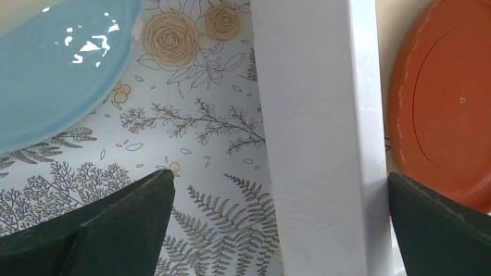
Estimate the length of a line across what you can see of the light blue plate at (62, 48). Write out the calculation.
Real size: about 7.0 cm
Edge pixels: (28, 3), (108, 92)
Apparent size = sqrt((108 - 28)^2 + (92 - 3)^2) = 120 px
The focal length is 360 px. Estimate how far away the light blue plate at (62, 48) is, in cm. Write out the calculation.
Distance = focal length * real size / apparent size = 360 * 7.0 / 120 = 21.0 cm
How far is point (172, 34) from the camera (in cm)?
26.0
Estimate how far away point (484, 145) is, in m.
0.286
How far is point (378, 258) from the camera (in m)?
0.146
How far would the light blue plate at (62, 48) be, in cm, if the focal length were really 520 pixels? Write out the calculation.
Distance = focal length * real size / apparent size = 520 * 7.0 / 120 = 30.3 cm
